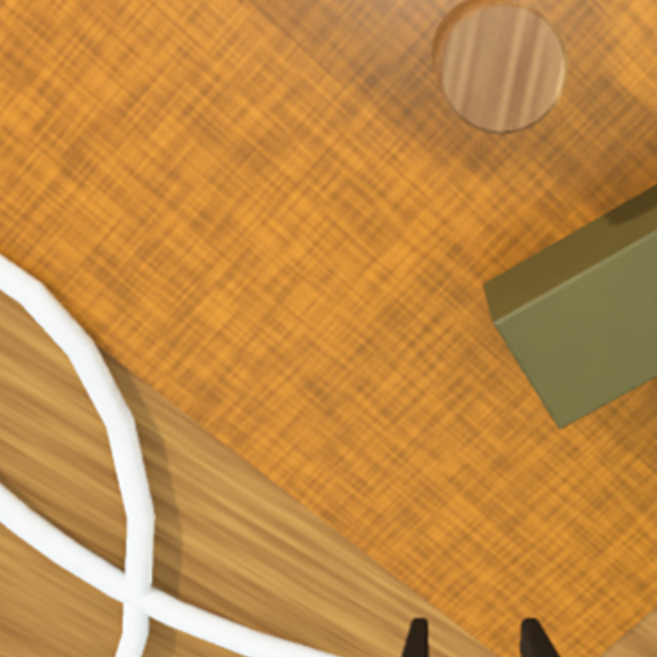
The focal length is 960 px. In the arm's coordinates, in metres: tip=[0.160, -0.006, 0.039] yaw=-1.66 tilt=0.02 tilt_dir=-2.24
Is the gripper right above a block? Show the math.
Block: pixel (648, 284)
Spot straight below the gripper: (442, 358)
Error right in the image ≈ 0.043 m
Error up in the image ≈ 0.030 m
Image right, in the arm's axes = (cos(yaw), sin(yaw)) = (cos(-1.66), sin(-1.66)) = (-0.089, -0.996)
Image up, in the arm's axes = (-sin(yaw), cos(yaw)) = (0.996, -0.089)
Move = error right × image right + error up × image up = 0.043 × (-0.089, -0.996) + 0.030 × (0.996, -0.089) = (0.026, -0.045) m
Goal = tip + move = (0.160, -0.006) + (0.026, -0.045) = (0.186, -0.051) m
Length of the move = √(0.026² + (-0.045)²) = 0.052 m
Lined up (within 0.02 m)? 0.052 ≥ 0.02, so no
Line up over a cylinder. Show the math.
Cylinder: pixel (498, 65)
Spot straight below the gripper: (442, 358)
Error right in the image ≈ 0.007 m
Error up in the image ≈ 0.077 m
Image right, in the arm's axes = (cos(yaw), sin(yaw)) = (cos(-1.66), sin(-1.66)) = (-0.089, -0.996)
Image up, in the arm's axes = (-sin(yaw), cos(yaw)) = (0.996, -0.089)
Move = error right × image right + error up × image up = 0.007 × (-0.089, -0.996) + 0.077 × (0.996, -0.089) = (0.076, -0.014) m
Goal = tip + move = (0.160, -0.006) + (0.076, -0.014) = (0.236, -0.020) m
Length of the move = √(0.076² + (-0.014)²) = 0.077 m
Lined up to begin with (within 0.02 m)? 0.077 ≥ 0.02, so no
